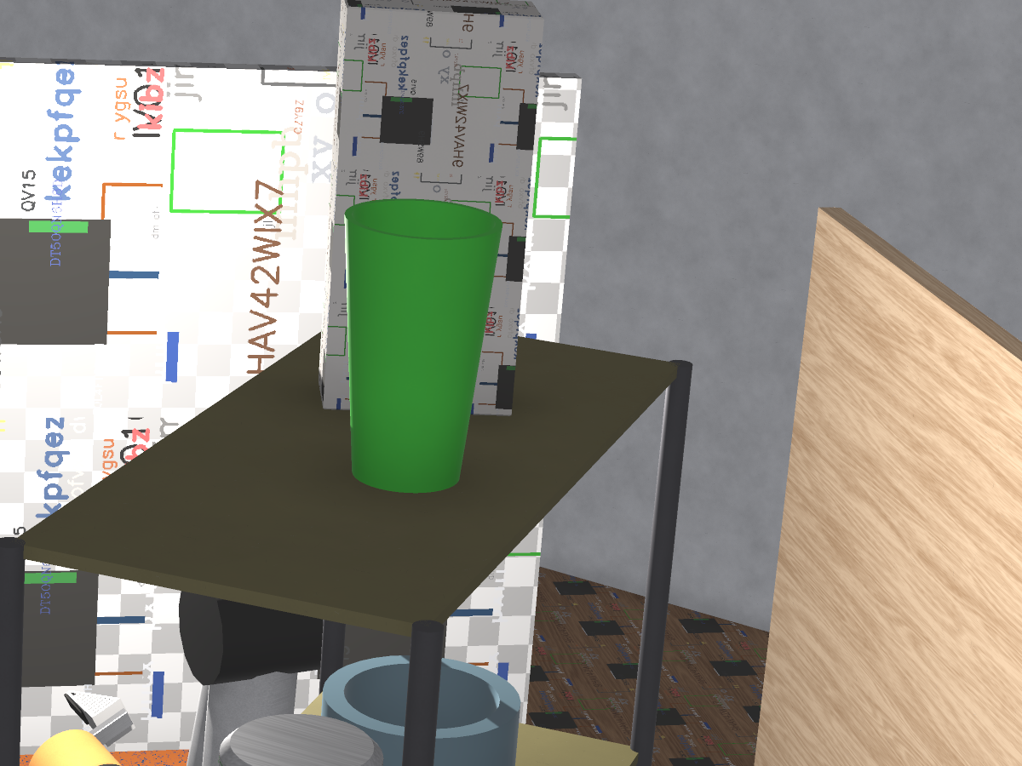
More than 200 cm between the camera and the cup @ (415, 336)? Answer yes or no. No.
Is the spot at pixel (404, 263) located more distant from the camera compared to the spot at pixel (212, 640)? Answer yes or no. No.
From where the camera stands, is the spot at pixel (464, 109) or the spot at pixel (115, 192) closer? It looks like the spot at pixel (464, 109) is nearer.
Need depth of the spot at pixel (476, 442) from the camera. Roughly 123 cm from the viewpoint.
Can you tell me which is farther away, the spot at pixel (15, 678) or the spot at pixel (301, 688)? I think the spot at pixel (301, 688).
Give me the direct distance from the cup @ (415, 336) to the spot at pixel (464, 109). The distance is about 13 cm.
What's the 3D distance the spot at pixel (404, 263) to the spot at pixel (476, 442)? Close to 13 cm.
